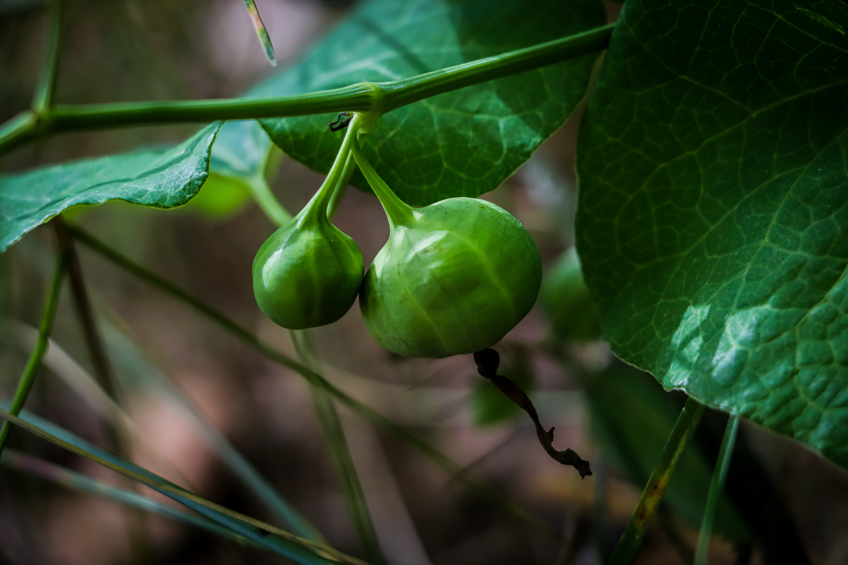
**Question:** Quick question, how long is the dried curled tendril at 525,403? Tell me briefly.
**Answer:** About 14 mm, I think.

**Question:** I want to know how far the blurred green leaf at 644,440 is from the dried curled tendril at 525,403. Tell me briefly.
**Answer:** Just about 52 mm.

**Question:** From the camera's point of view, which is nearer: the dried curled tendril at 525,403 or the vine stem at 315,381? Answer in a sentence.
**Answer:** The dried curled tendril sits closer.

